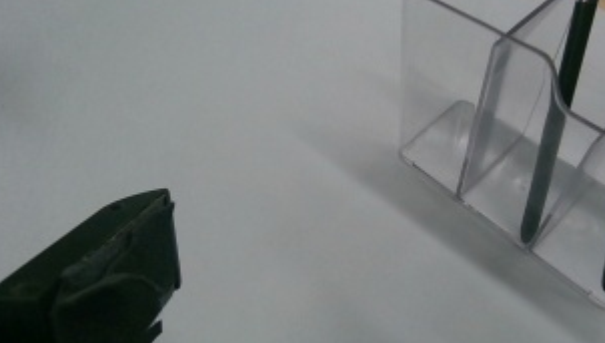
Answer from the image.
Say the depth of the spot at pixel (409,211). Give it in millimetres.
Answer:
~215 millimetres
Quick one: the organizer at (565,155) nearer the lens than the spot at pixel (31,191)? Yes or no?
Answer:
yes
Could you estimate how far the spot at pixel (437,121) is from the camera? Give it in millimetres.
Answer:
~187 millimetres
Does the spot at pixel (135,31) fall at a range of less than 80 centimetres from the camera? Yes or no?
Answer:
yes
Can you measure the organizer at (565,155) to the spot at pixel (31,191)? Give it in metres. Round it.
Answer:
~0.27 metres
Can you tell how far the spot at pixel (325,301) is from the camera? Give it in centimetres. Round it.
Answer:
~20 centimetres
